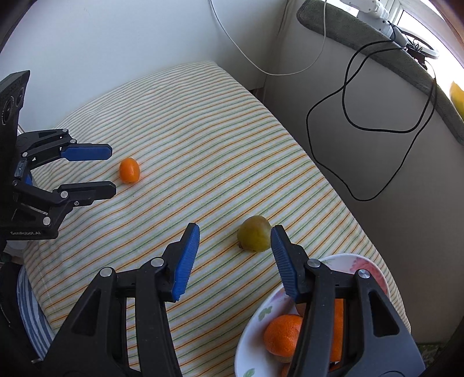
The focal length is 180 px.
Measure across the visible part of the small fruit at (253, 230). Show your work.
Real size ≈ 3.1 cm
Endpoints: (252, 251), (255, 215)
Size in the image = √((255 - 252)² + (251 - 215)²) = 36 px
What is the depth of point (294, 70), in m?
0.349
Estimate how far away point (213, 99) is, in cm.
24.2
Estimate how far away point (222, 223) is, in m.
0.166
